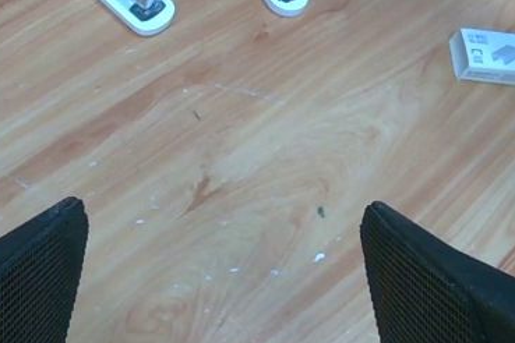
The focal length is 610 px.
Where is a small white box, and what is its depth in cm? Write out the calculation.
Position in the image: (496, 56)
Endpoints: (494, 83), (500, 30)
Apparent span = sqrt((500 - 494)^2 + (83 - 30)^2) = 53 px
Real span: about 3.5 cm
Depth = focal length * real span / apparent span = 610 * 3.5 / 53 = 40.3 cm
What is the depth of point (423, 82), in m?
0.382
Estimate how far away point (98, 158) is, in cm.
32.3
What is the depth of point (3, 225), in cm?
29.9
